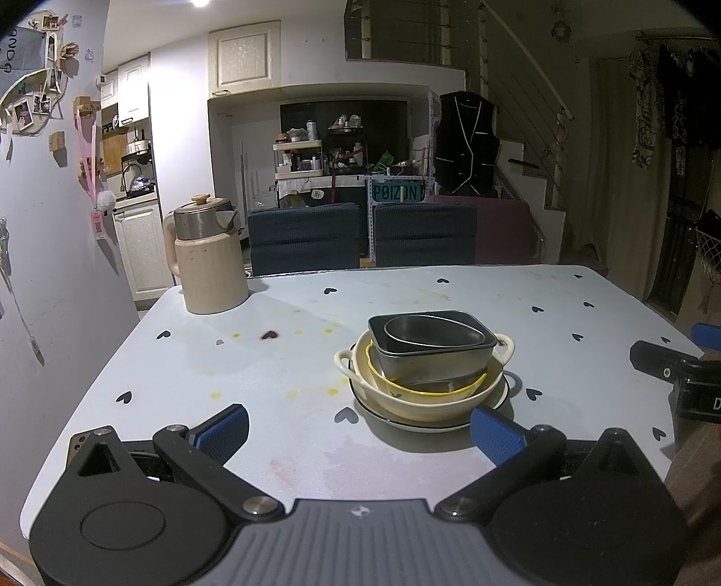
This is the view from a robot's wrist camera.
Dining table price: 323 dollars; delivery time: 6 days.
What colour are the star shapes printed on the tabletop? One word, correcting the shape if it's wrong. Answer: Hearts
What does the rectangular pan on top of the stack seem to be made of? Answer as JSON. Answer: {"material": "metal"}
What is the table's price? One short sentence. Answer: The table costs 323 dollars.
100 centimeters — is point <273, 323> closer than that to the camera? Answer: Yes
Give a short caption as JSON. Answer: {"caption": "Stacked dishes and a cream jug on a white table in a home"}
